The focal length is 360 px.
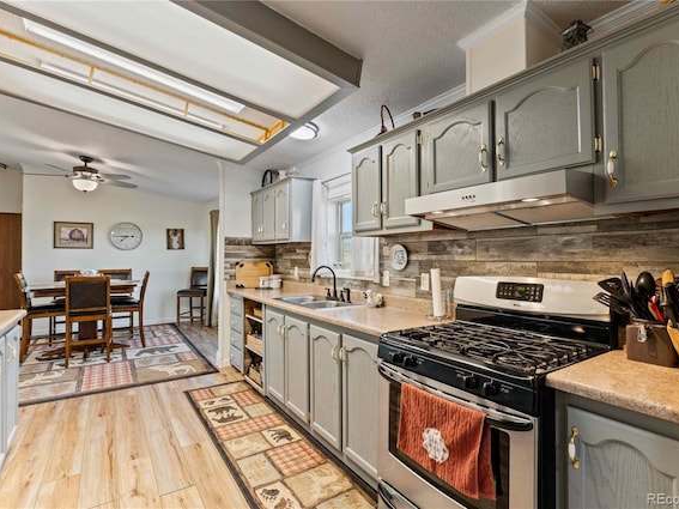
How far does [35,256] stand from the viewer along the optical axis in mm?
5563

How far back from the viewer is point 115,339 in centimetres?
534

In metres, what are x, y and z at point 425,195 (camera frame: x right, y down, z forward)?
(0.45, -0.30, 1.85)

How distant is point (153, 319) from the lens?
643cm

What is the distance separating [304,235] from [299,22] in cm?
214

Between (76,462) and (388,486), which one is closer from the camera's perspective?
(388,486)

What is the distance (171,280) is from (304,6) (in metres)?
6.05

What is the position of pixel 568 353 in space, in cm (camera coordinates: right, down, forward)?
(83, 36, 128)

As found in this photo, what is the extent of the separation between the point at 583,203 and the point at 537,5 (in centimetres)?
88

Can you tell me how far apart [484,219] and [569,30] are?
2.82 ft

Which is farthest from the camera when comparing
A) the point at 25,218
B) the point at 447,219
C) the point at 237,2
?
the point at 25,218

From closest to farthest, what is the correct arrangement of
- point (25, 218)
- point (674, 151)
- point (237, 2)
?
1. point (674, 151)
2. point (237, 2)
3. point (25, 218)

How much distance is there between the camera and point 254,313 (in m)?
3.40

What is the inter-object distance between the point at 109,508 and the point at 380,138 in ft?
8.15

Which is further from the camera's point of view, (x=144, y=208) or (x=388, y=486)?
(x=144, y=208)

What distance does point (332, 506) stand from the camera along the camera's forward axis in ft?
5.85

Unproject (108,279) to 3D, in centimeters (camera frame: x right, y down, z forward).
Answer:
(-274, 30, 424)

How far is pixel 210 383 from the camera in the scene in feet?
11.4

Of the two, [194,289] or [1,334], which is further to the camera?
[194,289]

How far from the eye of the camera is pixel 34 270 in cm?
556

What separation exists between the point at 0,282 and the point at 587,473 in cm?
797

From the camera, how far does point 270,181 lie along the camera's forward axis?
4332 mm

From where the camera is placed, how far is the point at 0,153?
502 centimetres
